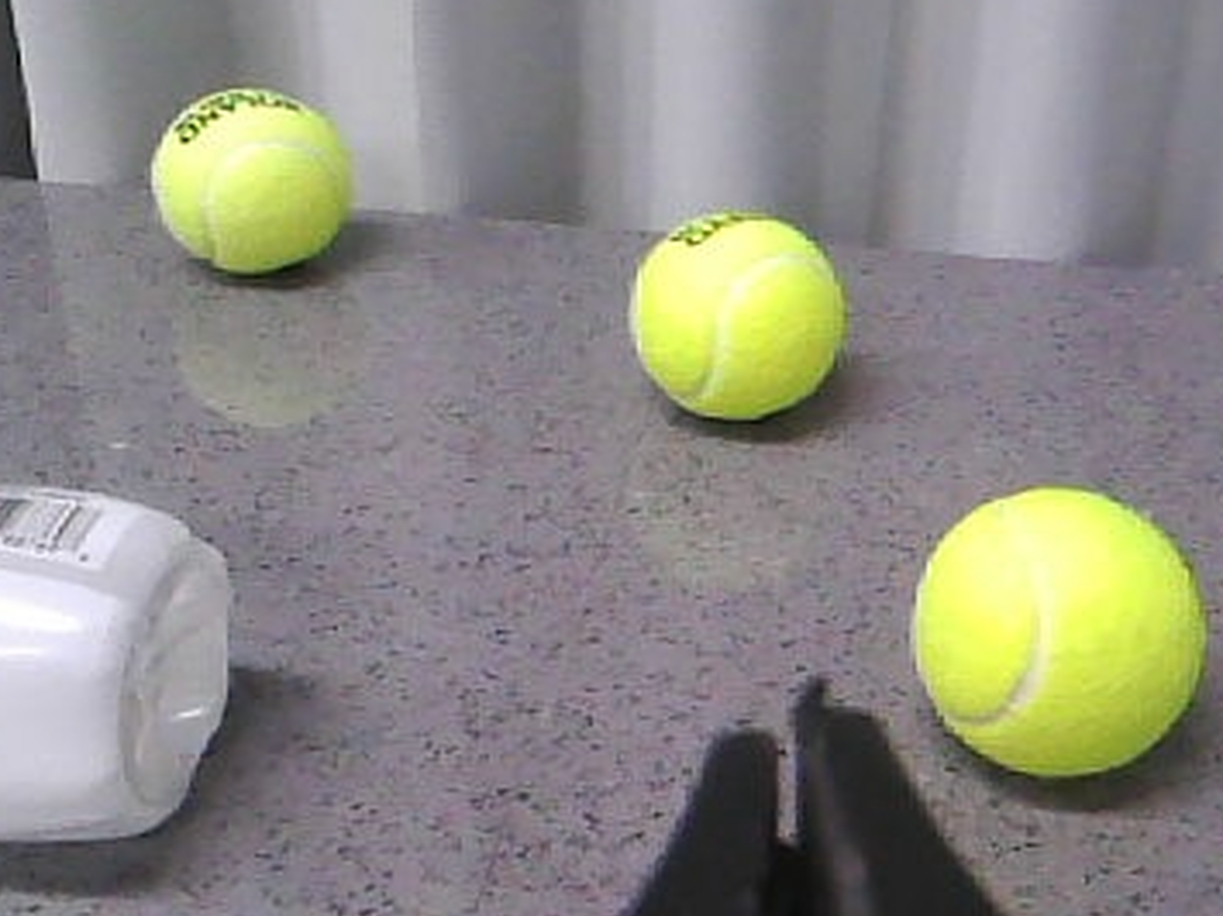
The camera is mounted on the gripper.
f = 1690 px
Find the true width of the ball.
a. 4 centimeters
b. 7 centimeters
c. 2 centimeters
b
